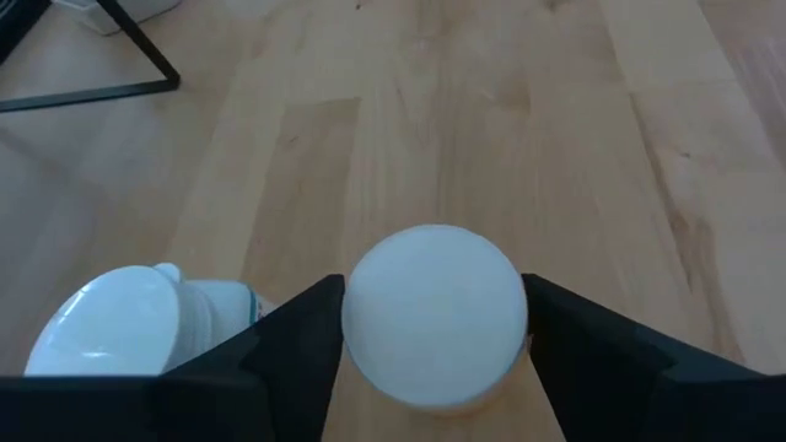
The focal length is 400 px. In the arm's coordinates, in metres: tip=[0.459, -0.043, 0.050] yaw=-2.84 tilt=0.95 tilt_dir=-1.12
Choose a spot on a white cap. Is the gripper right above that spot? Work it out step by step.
White cap: at (369, 370)
Going straight down, the gripper lands at: (433, 293)
Gap right in the image ≈ -0.014 m
Gap up in the image ≈ -0.022 m
Image right, in the arm's axes = (cos(yaw), sin(yaw)) = (cos(-2.84), sin(-2.84)) = (-0.955, -0.297)
Image up, in the arm's axes = (-sin(yaw), cos(yaw)) = (0.297, -0.955)
Move = gap right * image right + gap up * image up = -0.014 * (-0.955, -0.297) + (-0.022) * (0.297, -0.955) = (0.007, 0.025) m
Goal = tip + move = (0.459, -0.043) + (0.007, 0.025) = (0.466, -0.018) m
Distance to move = sqrt(0.007^2 + 0.025^2) = 0.026 m
Lined up (within 0.02 m)? 0.026 >= 0.02, so no
